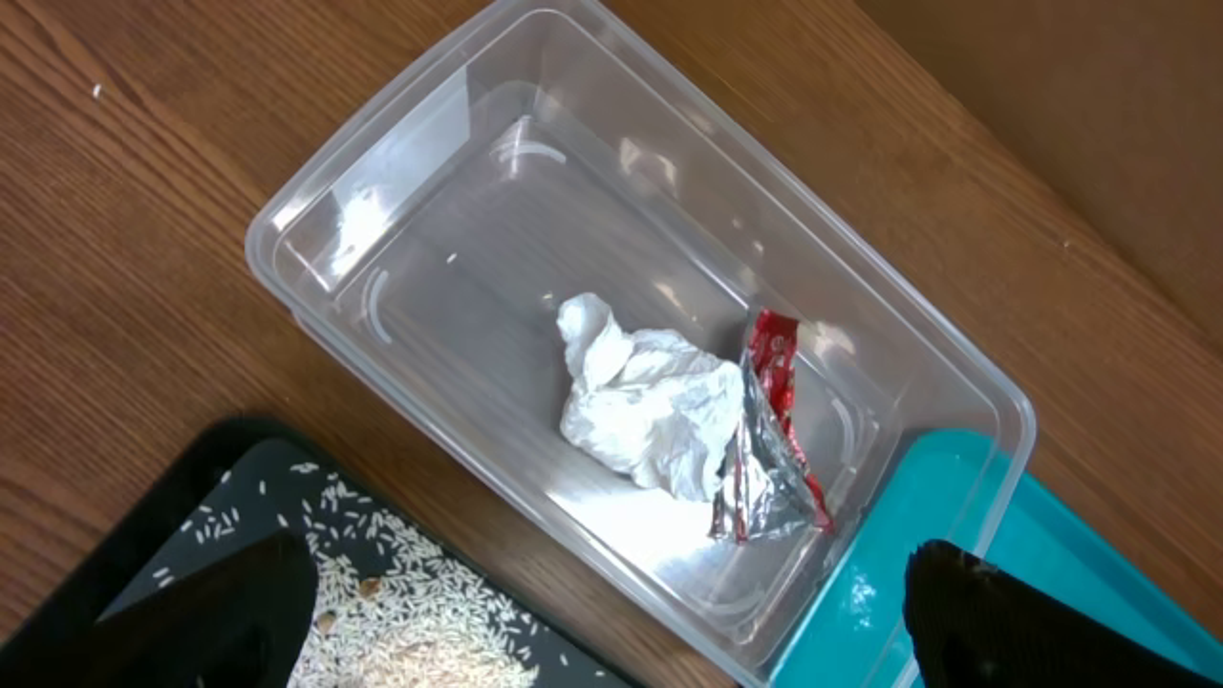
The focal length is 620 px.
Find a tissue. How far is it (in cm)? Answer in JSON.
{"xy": [656, 394], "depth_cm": 31.6}
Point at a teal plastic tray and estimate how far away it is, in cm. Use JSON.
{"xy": [1046, 551], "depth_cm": 40.0}
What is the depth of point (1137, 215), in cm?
43.8
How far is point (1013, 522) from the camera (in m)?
0.398
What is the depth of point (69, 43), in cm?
31.6
